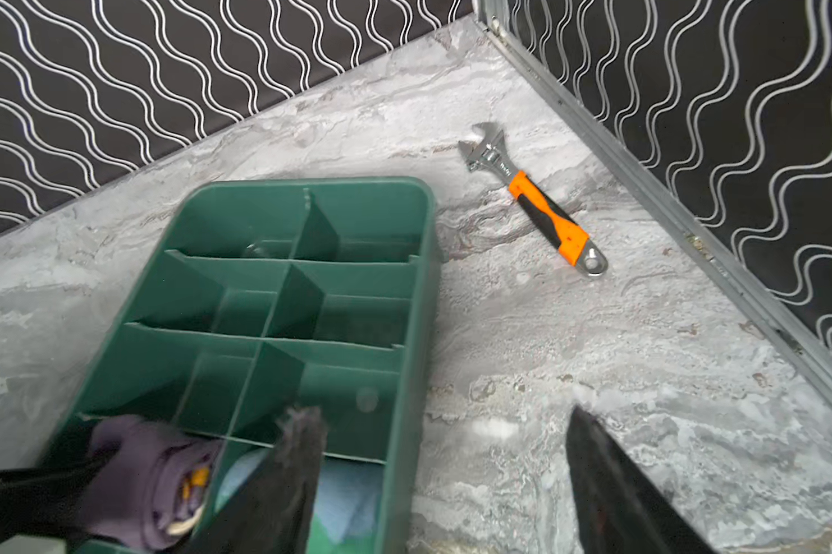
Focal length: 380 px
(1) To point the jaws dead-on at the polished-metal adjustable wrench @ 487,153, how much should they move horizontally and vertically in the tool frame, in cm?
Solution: 4.8 centimeters to the right / 2.9 centimeters down
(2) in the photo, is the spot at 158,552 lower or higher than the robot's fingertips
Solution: lower
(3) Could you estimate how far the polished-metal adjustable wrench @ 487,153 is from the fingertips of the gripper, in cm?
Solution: 31.8 centimeters
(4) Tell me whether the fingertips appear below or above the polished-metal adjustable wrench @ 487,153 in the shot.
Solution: below
